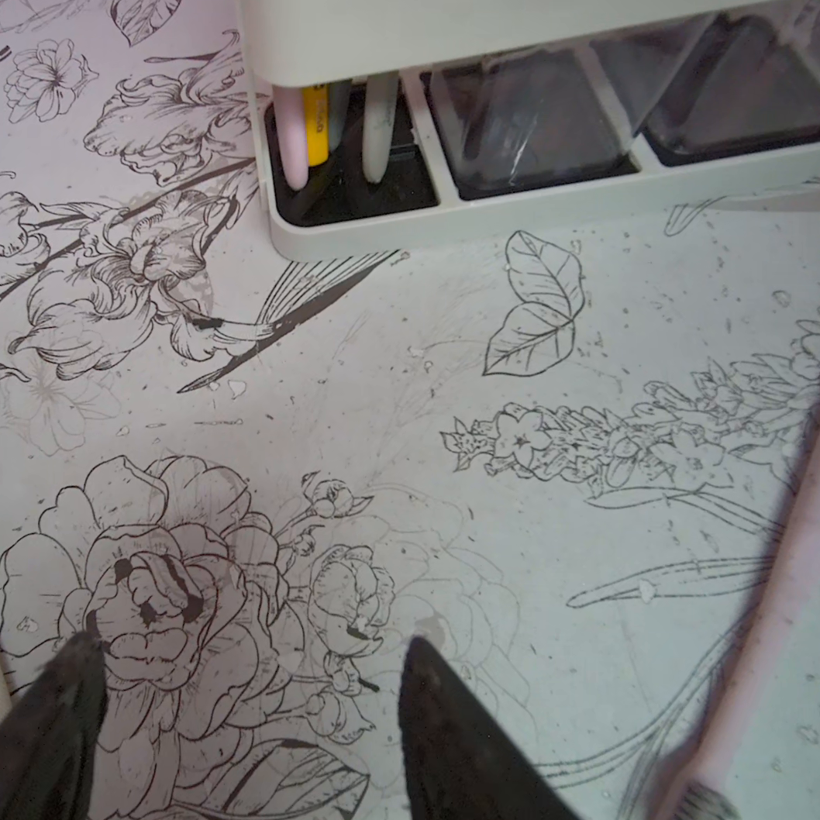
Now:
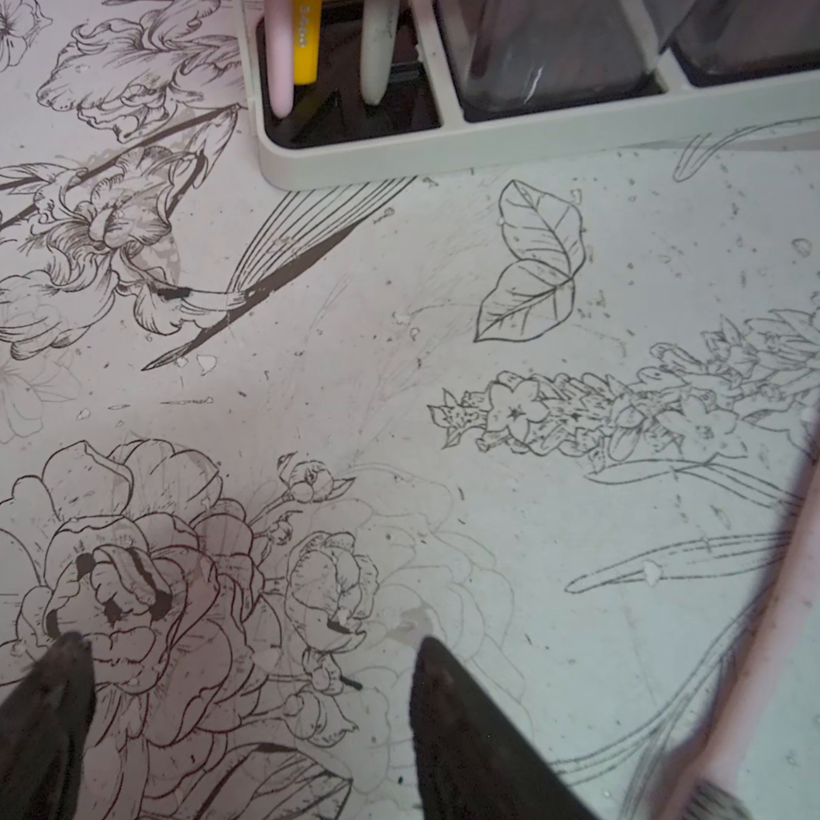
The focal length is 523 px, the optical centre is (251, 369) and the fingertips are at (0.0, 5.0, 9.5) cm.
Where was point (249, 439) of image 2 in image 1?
[276, 458]
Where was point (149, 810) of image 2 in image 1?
[179, 799]
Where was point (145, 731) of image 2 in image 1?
[177, 725]
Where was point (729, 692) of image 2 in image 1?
[718, 702]
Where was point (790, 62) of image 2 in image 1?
[748, 143]
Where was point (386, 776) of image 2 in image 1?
[400, 773]
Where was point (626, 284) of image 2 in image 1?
[622, 327]
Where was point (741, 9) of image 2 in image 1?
[703, 97]
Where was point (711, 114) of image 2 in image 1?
[683, 189]
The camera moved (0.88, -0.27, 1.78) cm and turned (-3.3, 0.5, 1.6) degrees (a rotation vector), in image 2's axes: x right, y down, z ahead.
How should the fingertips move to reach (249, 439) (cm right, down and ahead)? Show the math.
Same point in image 1: (276, 458)
Lens distortion: small
Corrected for the turn = (276, 458) rotated by (3.3, -0.5, -1.6) degrees = (273, 427)
Shift in x = 273 − 249 = 24 px
Pixels from centre = 273 − 251 = 22 px
Depth = (focal length × move right − pixels from centre × move ahead) ÷ shift = (523 × 0.88 − 22 × 1.78) ÷ 24 = (460.24 − 39.16) ÷ 24 = 421.08 ÷ 24 = 17.5 cm
Right of the camera = (x − centre x) × depth ÷ focal length = (249 − 251) × 17.5 ÷ 523 = -0.1 cm
Down from the camera = (y − centre y) × depth ÷ focal length = (439 − 369) × 17.5 ÷ 523 = 2.3 cm
Offset = (right, down, depth) − fingertips = (-0.1, 2.3, 17.5) − (0.0, 5.0, 9.5) = (-0.1, -2.7, 8.0) cm
Between the fingers? no
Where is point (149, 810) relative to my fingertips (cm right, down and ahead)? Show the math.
Same point in image 1: (179, 799)
Lens distortion: small
Corrected for the turn = (179, 799) rotated by (3.3, -0.5, -1.6) degrees = (189, 753)
Shift in y = 753 − 810 = -57 px
Pixels from centre = 753 − 369 = 384 px
Depth = (focal length × move down − pixels from centre × move ahead) ÷ shift = (523 × (-0.27) − 384 × 1.78) ÷ (-57) = (-141.21 − 683.52) ÷ (-57) = -824.73 ÷ (-57) = 14.5 cm
Right of the camera ≈ -2.8 cm
Down from the camera ≈ 11.5 cm
Offset = (right, down, depth) − fingertips = (-2.8, 11.5, 14.5) − (0.0, 5.0, 9.5) = (-2.8, 6.5, 5.0) cm
Between the fingers? no
